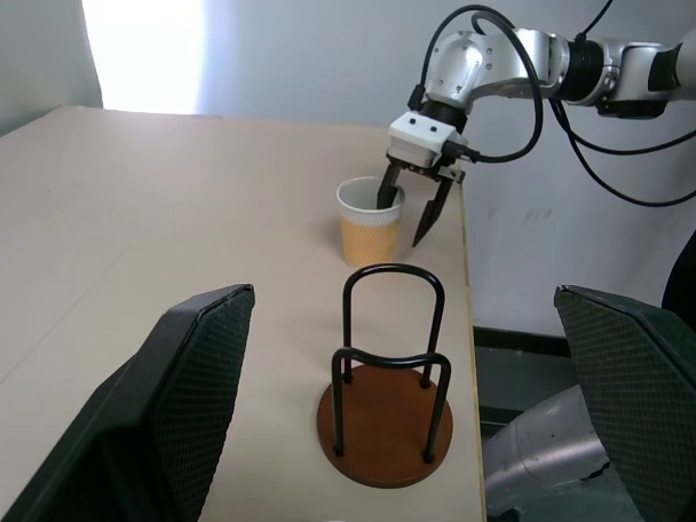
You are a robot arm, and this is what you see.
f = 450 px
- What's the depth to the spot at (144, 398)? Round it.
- Approx. 0.06 metres.
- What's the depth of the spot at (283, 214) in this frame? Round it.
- Approx. 0.56 metres.
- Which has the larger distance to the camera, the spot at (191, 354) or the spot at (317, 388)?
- The spot at (317, 388).
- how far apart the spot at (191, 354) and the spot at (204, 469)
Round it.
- Approx. 0.02 metres.
